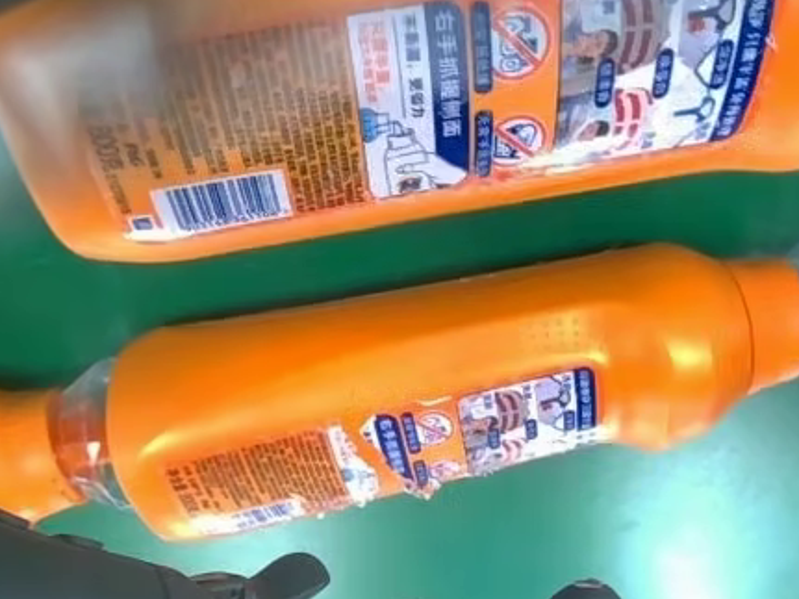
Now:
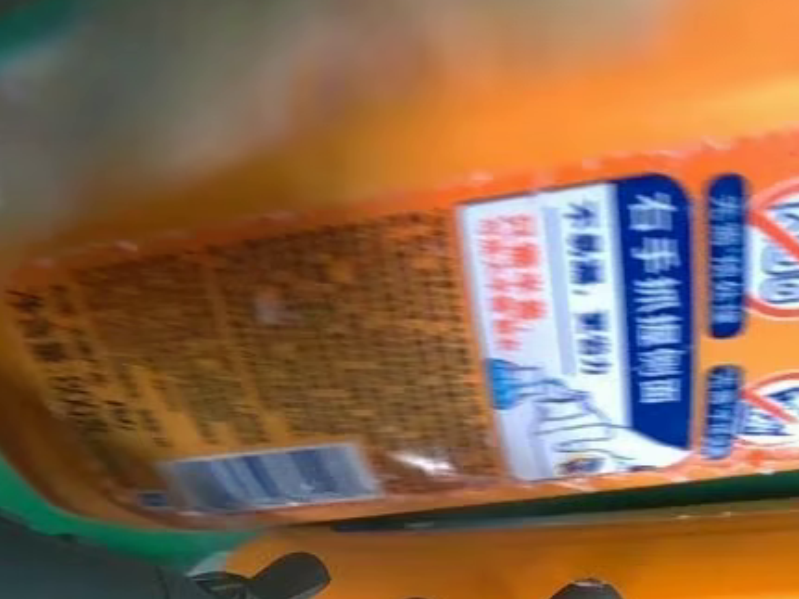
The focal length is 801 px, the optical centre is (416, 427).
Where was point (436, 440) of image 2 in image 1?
[329, 166]
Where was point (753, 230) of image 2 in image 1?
[493, 31]
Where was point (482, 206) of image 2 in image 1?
[358, 16]
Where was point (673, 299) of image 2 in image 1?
[456, 70]
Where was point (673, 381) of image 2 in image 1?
[458, 121]
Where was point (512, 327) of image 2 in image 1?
[374, 87]
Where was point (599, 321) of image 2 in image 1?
[419, 84]
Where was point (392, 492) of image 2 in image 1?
[299, 211]
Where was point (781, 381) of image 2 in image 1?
[512, 120]
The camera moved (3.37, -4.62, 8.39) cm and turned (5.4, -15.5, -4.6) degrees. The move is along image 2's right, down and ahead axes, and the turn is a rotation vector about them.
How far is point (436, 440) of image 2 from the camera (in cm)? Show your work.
Same point in image 1: (329, 166)
Lens distortion: small
With the camera's turn undone = (329, 166) rotated by (-5.4, 15.5, 4.6) degrees = (565, 248)
Disparity in y = 248 - 440 = -192 px
Pixels from centre = 248 - 427 = -179 px
Depth = (focal length * move down - pixels from centre * move ahead) / disparity = (801 * (-4.62) - (-179) * 8.39) / (-192) = (-3700.62 - (-1501.81)) / (-192) = -2198.81 / (-192) = 11.5 cm
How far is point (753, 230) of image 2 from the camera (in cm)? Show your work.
Same point in image 1: (493, 31)
Lens distortion: small
With the camera's turn undone = (493, 31) rotated by (-5.4, 15.5, 4.6) degrees = (745, 114)
Disparity in y = 114 - 230 = -116 px
Pixels from centre = 114 - 427 = -313 px
Depth = (focal length * move down - pixels from centre * move ahead) / disparity = (801 * (-4.62) - (-313) * 8.39) / (-116) = (-3700.62 - (-2626.07)) / (-116) = -1074.55 / (-116) = 9.3 cm
